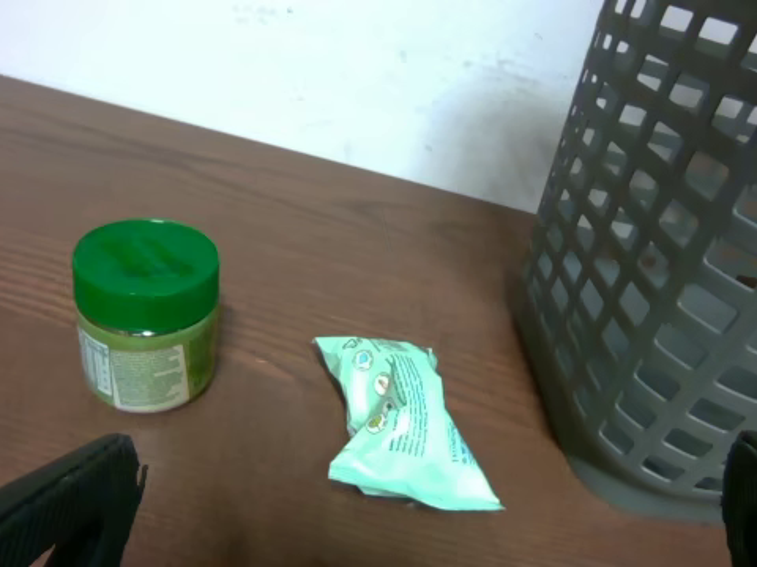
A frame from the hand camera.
Q: Turn the image a quarter turn counterclockwise. Which of the green-lidded jar @ (x=145, y=259) or the mint green packet @ (x=404, y=457) would then be further right?
A: the mint green packet
Q: A hand sweeping in sideways from the left side of the frame would come level with which one first, the green-lidded jar @ (x=145, y=259) or the mint green packet @ (x=404, y=457)?
A: the green-lidded jar
Q: If a caption for this image read 'the green-lidded jar @ (x=145, y=259) is on the right, the mint green packet @ (x=404, y=457) is on the left', would the caption contain an error?
A: yes
